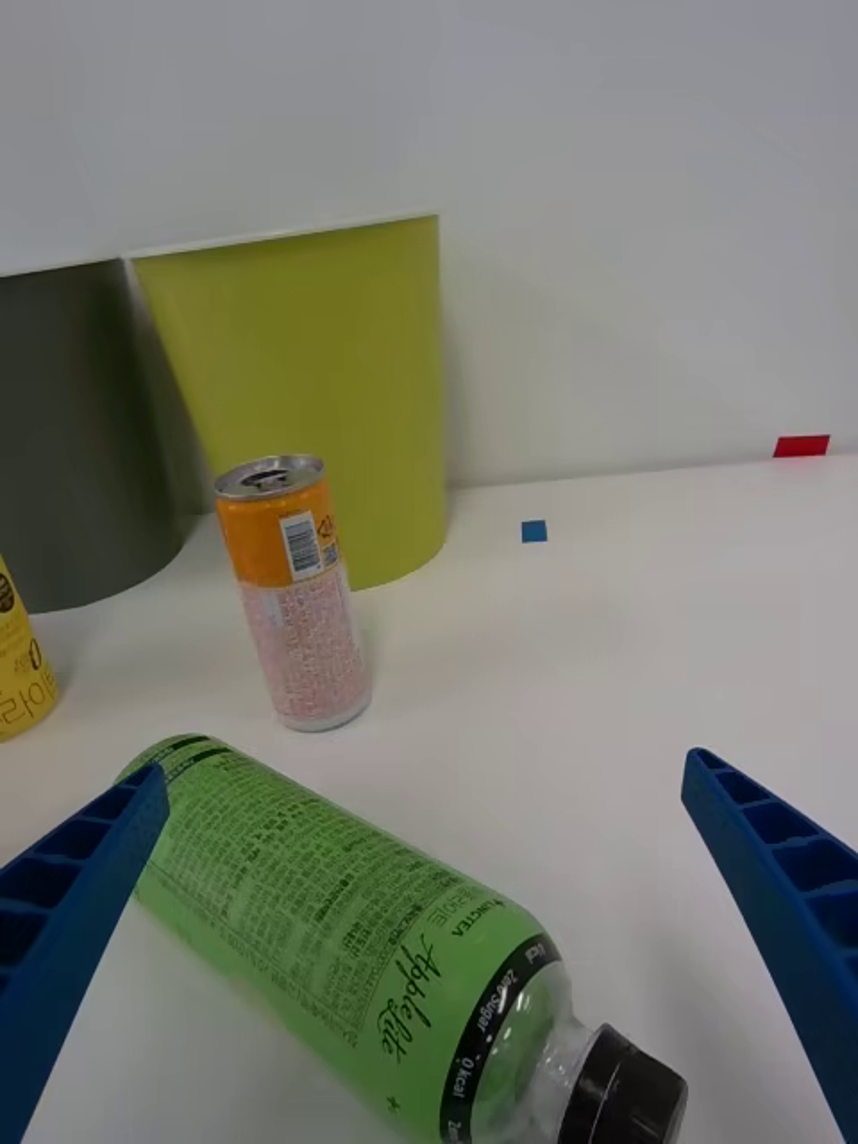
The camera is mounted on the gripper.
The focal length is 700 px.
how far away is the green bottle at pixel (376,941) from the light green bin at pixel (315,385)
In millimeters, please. 314 mm.
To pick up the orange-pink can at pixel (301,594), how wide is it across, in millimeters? 48 mm.
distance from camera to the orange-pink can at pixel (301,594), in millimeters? 321 mm.
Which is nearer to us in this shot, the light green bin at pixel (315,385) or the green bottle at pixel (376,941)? The green bottle.
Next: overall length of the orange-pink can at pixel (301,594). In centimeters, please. 14 cm.
